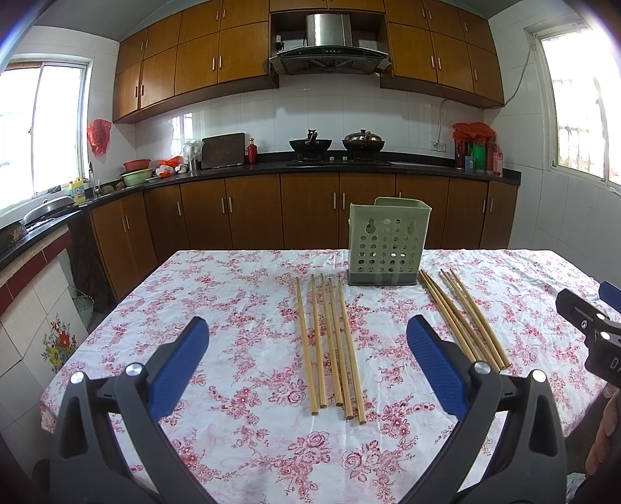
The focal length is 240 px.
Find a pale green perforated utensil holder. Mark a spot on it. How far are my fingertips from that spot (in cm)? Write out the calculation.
Where the fingertips would meet: pixel (308, 314), depth ≈ 13.1 cm
Pale green perforated utensil holder: pixel (389, 230), depth ≈ 35.7 cm
Ahead = object depth - fingertip depth = 35.7 - 13.1 = 22.6 cm
Right of the fingertips ≈ 12.5 cm
Down from the fingertips ≈ -7.0 cm
Straight-line distance = √(ahead² + right² + down²) = √(22.6² + 12.5² + (-7.0)²) = 26.8 cm
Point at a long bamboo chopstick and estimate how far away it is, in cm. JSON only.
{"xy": [300, 308], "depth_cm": 34.3}
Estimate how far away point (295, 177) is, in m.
1.450
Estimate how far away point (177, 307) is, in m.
0.341
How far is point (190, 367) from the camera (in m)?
0.086
